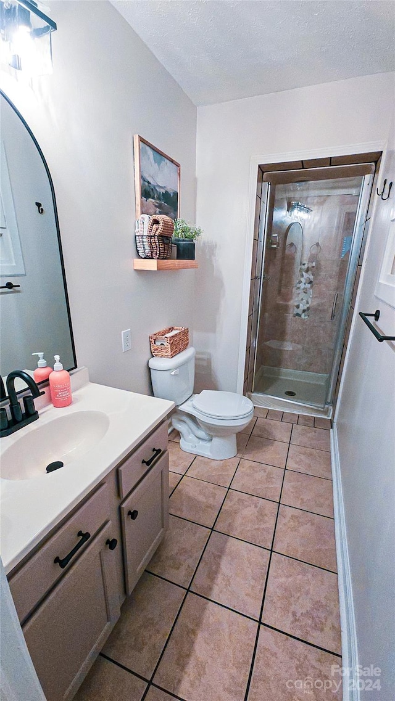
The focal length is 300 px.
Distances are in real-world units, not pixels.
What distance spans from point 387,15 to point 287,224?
5.24ft

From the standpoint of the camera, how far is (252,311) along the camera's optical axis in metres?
2.65

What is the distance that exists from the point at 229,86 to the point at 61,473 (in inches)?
94.6

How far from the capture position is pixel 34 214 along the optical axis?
1.09 metres

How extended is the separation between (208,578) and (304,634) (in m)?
0.42

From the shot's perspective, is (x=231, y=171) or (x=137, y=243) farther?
(x=231, y=171)

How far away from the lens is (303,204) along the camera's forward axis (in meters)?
2.86

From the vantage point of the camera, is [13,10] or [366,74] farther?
[366,74]

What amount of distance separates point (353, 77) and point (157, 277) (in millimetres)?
1699

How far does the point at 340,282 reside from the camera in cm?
279

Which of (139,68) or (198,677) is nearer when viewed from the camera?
(198,677)

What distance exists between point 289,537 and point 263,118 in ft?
8.64

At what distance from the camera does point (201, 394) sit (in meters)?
2.20

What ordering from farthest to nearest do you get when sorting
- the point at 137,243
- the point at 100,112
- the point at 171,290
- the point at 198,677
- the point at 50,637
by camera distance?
the point at 171,290 → the point at 137,243 → the point at 100,112 → the point at 198,677 → the point at 50,637

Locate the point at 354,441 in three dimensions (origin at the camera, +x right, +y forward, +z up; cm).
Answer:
(83, 161, -49)

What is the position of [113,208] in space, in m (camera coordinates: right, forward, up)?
(-0.41, 1.48, 0.70)

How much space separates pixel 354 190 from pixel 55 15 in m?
2.23

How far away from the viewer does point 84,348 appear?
55.4 inches

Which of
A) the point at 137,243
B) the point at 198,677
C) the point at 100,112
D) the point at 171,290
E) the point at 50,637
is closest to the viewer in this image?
the point at 50,637

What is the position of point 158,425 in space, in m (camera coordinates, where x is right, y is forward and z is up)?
(-0.16, 1.21, -0.30)

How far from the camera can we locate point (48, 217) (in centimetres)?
114

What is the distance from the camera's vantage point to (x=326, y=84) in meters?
1.90

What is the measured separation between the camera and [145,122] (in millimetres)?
1652
